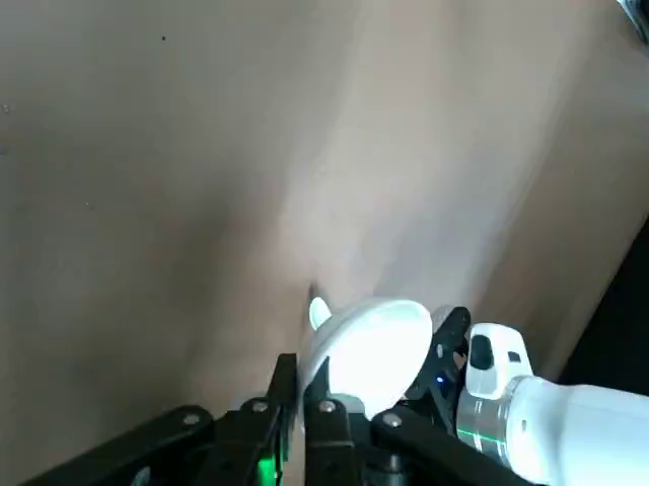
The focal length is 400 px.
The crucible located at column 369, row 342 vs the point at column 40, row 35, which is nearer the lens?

The crucible located at column 369, row 342

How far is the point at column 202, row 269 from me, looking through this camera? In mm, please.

406 mm

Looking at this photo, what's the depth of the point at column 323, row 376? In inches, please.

5.1 in

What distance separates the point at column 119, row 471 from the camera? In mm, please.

86 mm

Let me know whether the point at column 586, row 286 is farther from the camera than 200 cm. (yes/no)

No

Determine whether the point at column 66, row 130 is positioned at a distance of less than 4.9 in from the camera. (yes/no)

No

